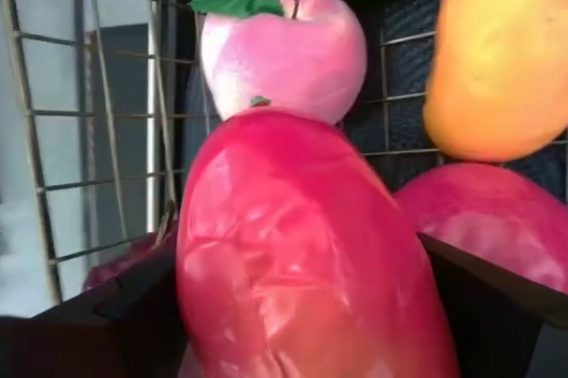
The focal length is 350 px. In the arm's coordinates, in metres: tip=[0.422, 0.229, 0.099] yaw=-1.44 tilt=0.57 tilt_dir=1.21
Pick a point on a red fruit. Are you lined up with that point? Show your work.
Red fruit: pixel (299, 259)
Going straight down, the gripper lands at: (303, 249)
Gap right in the picture ~ 0.017 m
Gap up in the picture ~ 0.009 m (as if seen from straight overhead; perspective puts the point's pixel below the landing spot)
Picture right, in the arm's axes = (cos(yaw), sin(yaw)) = (cos(-1.44), sin(-1.44)) = (0.130, -0.991)
Picture up, in the arm's axes = (-sin(yaw), cos(yaw)) = (0.991, 0.130)
Move = gap right * picture right + gap up * picture up = 0.017 * (0.130, -0.991) + 0.009 * (0.991, 0.130) = (0.011, -0.016) m
New position = tip + move = (0.422, 0.229) + (0.011, -0.016) = (0.433, 0.213) m
Distance to move = sqrt(0.011**2 + (-0.016)**2) = 0.019 m
Lined up (within 0.02 m)? 0.019 < 0.02, so yes
